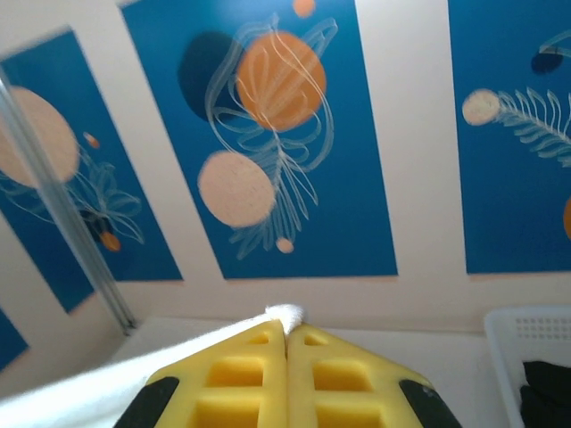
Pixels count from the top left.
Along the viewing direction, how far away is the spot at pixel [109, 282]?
1006 millimetres.
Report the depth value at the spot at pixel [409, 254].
675 millimetres.
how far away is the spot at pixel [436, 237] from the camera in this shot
642 millimetres.
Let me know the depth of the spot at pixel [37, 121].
823 millimetres.
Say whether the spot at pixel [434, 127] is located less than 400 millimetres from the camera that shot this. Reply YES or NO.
NO.
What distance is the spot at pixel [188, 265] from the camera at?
883 millimetres.
